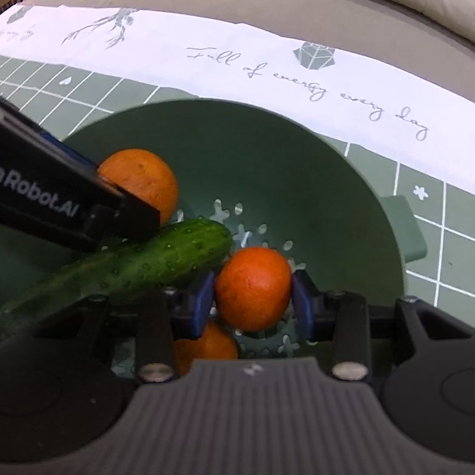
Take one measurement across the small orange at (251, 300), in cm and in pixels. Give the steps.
Physical size ≈ 3.6 cm
Edge pixels: (251, 331), (253, 247)
Size in the image = sqrt((253 - 251)^2 + (331 - 247)^2) = 84 px
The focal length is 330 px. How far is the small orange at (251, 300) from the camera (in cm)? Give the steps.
Depth = focal length * physical size / size in the image = 330 * 3.6 / 84 = 14.1 cm
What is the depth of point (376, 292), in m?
0.137
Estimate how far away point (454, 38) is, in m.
0.406
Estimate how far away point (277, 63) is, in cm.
33.5
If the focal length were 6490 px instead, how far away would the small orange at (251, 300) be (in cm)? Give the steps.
Depth = focal length * physical size / size in the image = 6490 * 3.6 / 84 = 278.1 cm
